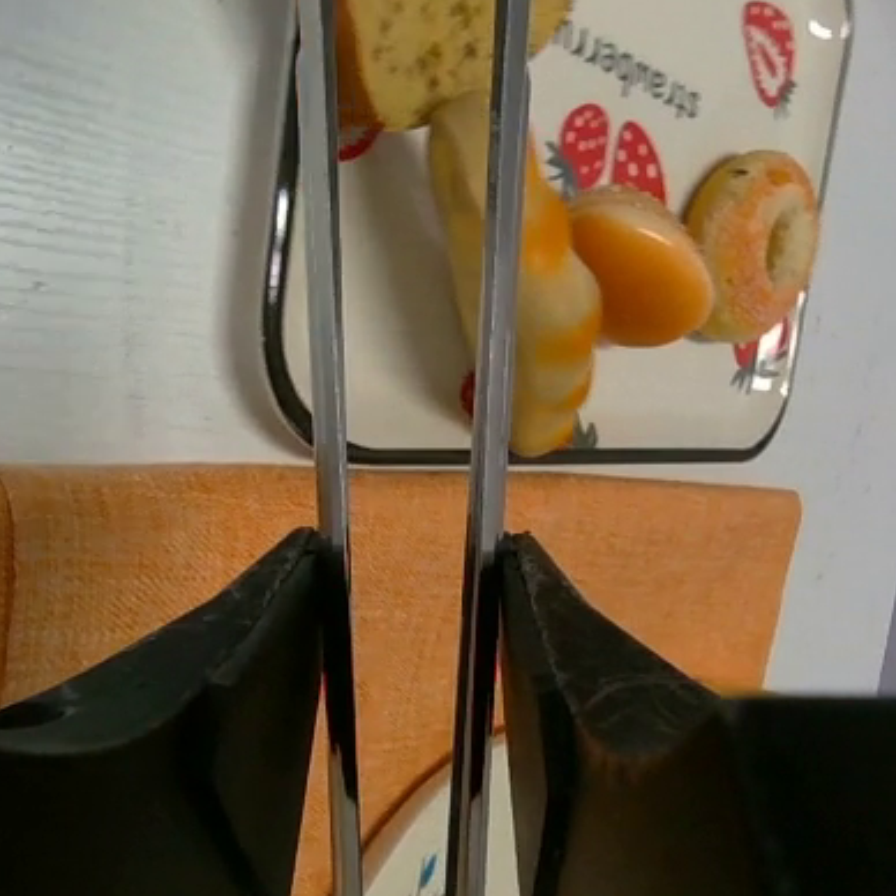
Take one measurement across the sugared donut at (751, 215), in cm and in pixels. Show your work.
Physical size ≈ 8.2 cm
Edges: (744, 155), (766, 329)
Size in the image = sqrt((766 - 744)^2 + (329 - 155)^2) = 175 px
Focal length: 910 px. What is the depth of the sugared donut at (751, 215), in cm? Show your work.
Distance from the camera = focal length * physical size / size in the image = 910 * 8.2 / 175 = 42.6 cm
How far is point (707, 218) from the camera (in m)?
0.410
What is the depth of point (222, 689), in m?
0.083
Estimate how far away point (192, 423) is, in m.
0.257
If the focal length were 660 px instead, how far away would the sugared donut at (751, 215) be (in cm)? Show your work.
Distance from the camera = focal length * physical size / size in the image = 660 * 8.2 / 175 = 30.9 cm
